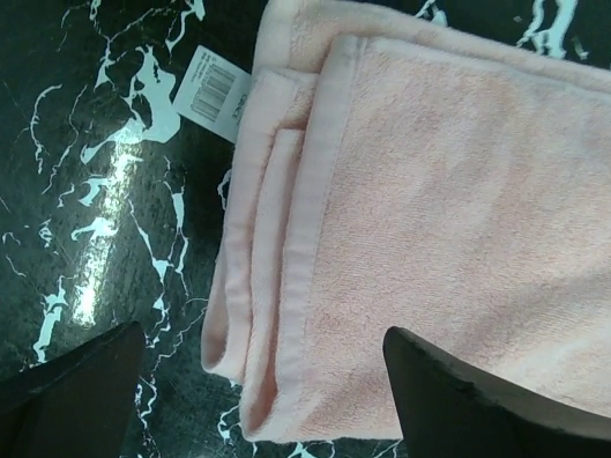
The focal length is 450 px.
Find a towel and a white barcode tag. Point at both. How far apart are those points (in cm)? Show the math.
Towel: pixel (433, 178), depth: about 20.0 cm
White barcode tag: pixel (215, 87), depth: about 20.1 cm
Gap across the image: about 10.6 cm
Depth gap = 20.1 - 20.0 = 0.1 cm
Straight-line distance = sqrt(gap across the image^2 + depth gap^2) = sqrt(10.6^2 + 0.1^2) = 10.6 cm
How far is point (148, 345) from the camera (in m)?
0.241
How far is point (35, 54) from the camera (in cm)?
19.1
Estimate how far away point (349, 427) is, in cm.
22.8
